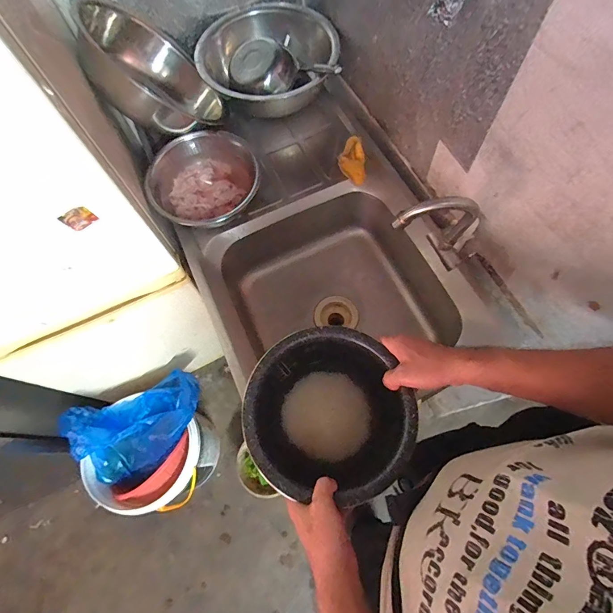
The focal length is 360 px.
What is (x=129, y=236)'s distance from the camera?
666 millimetres

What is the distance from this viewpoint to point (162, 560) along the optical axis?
4.044 feet

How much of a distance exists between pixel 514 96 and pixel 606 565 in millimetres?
550

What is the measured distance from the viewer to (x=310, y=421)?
0.581 meters

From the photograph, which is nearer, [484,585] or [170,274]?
[484,585]

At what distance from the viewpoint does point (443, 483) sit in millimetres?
373

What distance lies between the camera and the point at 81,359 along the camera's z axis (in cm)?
110.4

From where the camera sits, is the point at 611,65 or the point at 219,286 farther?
the point at 219,286

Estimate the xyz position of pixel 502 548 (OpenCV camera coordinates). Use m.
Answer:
(0.141, 0.173, 0.257)

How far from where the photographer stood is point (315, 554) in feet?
1.282

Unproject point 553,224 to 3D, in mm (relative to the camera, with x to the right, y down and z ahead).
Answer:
(363, -121, 526)

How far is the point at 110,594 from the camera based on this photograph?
1217 mm

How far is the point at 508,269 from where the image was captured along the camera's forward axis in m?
0.648

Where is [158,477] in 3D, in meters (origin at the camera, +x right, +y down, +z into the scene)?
(-0.421, 0.486, 1.019)

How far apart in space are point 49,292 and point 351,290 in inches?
26.66

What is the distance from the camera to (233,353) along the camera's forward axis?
0.677 metres

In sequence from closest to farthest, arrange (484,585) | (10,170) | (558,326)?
(484,585) < (10,170) < (558,326)

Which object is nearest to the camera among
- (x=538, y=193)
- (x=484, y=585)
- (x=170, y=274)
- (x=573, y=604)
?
(x=573, y=604)

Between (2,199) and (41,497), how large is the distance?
1358mm

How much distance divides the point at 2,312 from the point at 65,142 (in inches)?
15.96

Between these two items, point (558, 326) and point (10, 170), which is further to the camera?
point (558, 326)

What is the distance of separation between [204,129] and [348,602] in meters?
0.861

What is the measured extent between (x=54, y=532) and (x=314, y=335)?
148.6 centimetres
